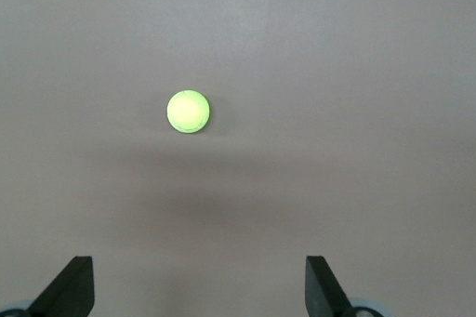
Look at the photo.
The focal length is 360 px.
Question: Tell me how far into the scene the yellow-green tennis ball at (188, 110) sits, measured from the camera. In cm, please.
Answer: 55.2 centimeters from the camera.

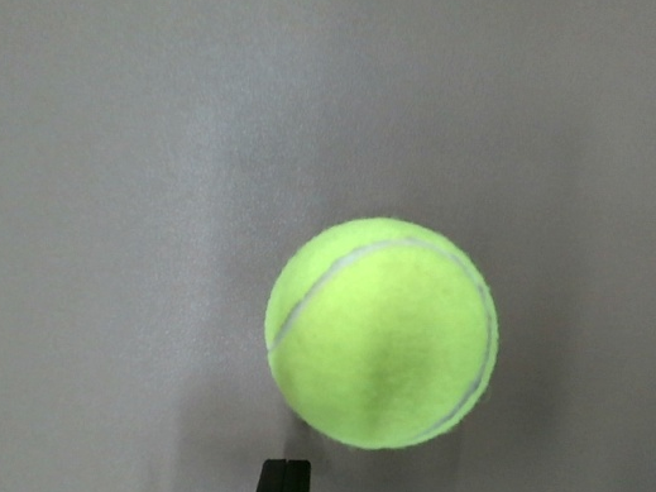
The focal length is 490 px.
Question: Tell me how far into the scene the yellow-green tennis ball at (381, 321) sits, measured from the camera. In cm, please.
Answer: 12.7 centimeters from the camera.

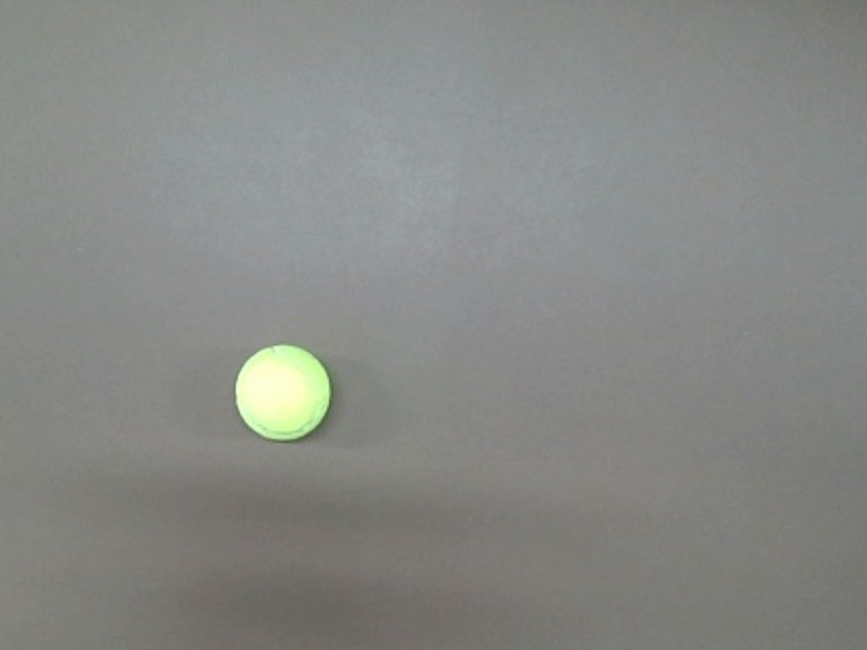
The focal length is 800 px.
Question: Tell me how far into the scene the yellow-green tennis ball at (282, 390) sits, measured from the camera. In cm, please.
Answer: 55.4 centimeters from the camera.

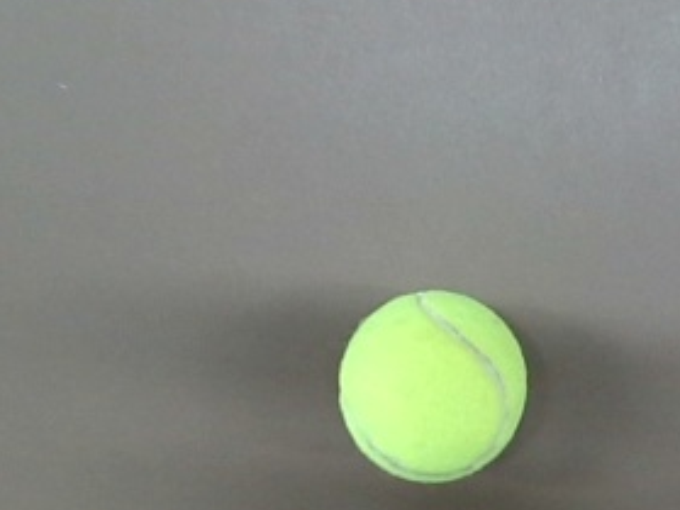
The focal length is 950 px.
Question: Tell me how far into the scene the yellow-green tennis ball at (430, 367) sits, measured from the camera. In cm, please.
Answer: 32.6 centimeters from the camera.

